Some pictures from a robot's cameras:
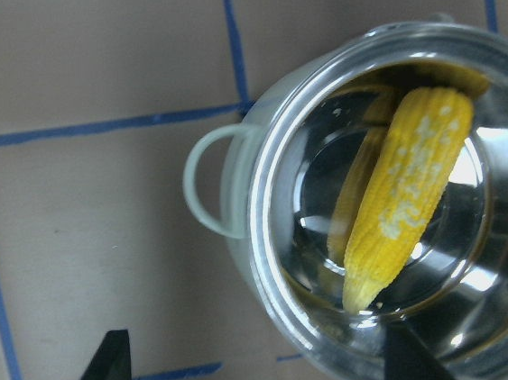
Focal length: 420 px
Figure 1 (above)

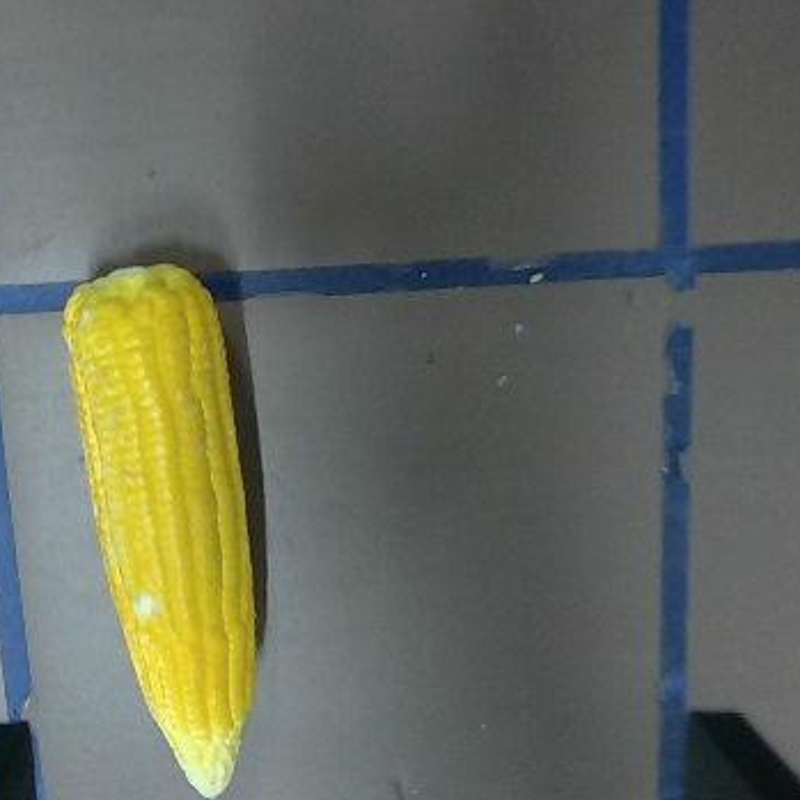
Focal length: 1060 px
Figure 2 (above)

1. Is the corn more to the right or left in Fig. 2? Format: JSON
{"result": "left"}
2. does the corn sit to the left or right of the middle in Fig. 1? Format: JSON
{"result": "right"}
